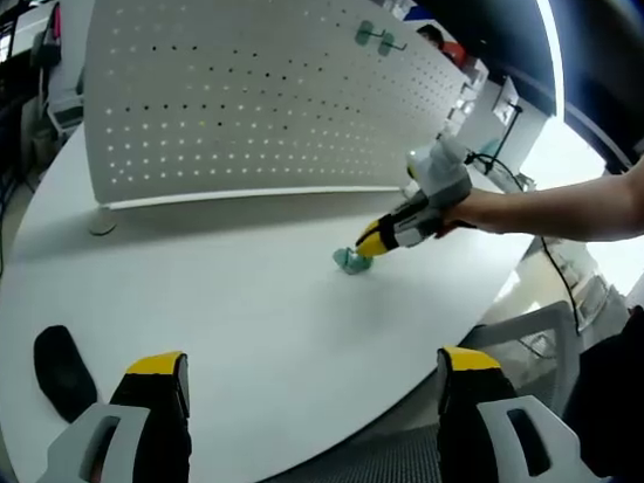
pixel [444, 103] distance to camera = 47.9 cm
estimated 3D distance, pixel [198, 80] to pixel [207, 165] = 13.1 cm
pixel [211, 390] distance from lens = 18.3 cm
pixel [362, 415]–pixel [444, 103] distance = 63.0 cm
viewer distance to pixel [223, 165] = 34.0 cm
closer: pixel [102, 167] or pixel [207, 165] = pixel [102, 167]
